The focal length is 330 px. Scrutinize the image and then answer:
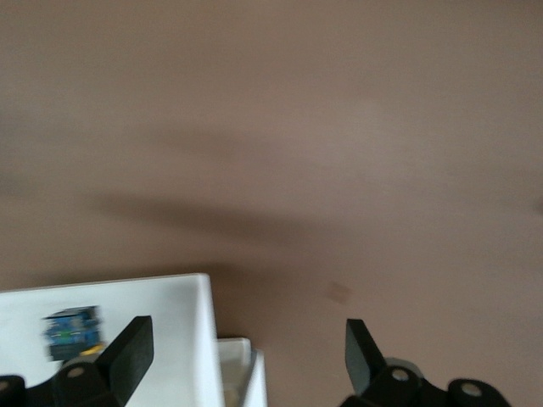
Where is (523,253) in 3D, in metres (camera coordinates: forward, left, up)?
(0.407, -0.313, -0.061)

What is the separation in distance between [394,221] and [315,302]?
0.483ft

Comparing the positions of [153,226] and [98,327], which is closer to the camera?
[98,327]

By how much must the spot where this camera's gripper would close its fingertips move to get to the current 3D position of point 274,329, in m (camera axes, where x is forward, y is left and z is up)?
(0.280, -0.012, -0.109)

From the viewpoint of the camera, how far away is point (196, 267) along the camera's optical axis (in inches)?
17.58

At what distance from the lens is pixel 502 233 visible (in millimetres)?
408

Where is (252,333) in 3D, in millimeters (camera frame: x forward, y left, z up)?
(447, 29, -176)

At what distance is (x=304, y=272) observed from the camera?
0.43 m

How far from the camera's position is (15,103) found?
452 millimetres

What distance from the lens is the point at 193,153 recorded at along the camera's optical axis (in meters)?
0.43

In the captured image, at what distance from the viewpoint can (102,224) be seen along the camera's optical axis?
453 millimetres

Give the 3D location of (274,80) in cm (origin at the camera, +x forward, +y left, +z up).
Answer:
(41.8, -0.1, 15.8)

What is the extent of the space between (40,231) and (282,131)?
0.37m

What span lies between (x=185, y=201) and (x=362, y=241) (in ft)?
0.79

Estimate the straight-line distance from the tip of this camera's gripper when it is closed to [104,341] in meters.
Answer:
0.22

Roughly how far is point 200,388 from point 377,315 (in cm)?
23.9

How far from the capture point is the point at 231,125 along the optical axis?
428 millimetres

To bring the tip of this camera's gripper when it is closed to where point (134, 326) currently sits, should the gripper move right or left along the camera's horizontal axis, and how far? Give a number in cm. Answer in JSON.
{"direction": "left", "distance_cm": 4.7}

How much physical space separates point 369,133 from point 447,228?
0.511 ft

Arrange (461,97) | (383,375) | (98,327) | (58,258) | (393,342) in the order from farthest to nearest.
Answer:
(58,258)
(393,342)
(461,97)
(98,327)
(383,375)

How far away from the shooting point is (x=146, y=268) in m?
0.45

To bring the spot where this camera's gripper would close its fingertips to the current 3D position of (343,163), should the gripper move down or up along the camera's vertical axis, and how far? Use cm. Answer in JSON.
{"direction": "up", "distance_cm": 11.3}

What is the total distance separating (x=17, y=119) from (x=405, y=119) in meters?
0.52

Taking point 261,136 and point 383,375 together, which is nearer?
point 383,375

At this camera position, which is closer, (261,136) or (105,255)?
(261,136)

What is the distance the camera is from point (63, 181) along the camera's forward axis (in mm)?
454

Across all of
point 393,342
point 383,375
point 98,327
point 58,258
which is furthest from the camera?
point 58,258
